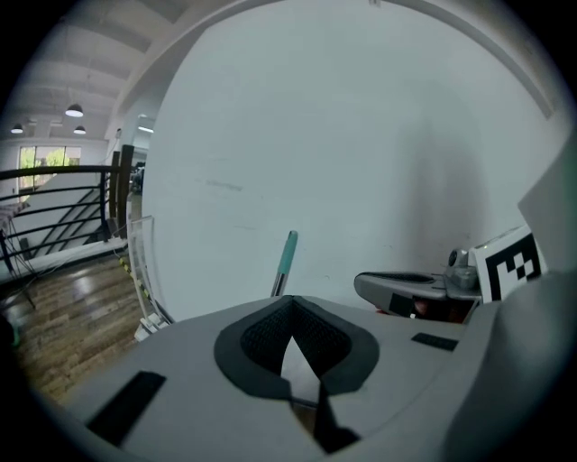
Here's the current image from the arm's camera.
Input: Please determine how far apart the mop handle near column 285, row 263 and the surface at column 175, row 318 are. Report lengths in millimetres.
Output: A string stretched from the mop handle near column 285, row 263 to the surface at column 175, row 318 would measure 920 mm.
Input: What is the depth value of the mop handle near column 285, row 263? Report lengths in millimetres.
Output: Along the camera's viewing axis, the mop handle near column 285, row 263 is 325 mm out.
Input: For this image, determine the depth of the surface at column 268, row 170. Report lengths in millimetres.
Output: The z-distance from the camera to the surface at column 268, row 170 is 310 mm.
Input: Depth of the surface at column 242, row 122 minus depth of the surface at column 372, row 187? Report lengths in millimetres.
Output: The surface at column 242, row 122 is farther from the camera than the surface at column 372, row 187 by 62 mm.
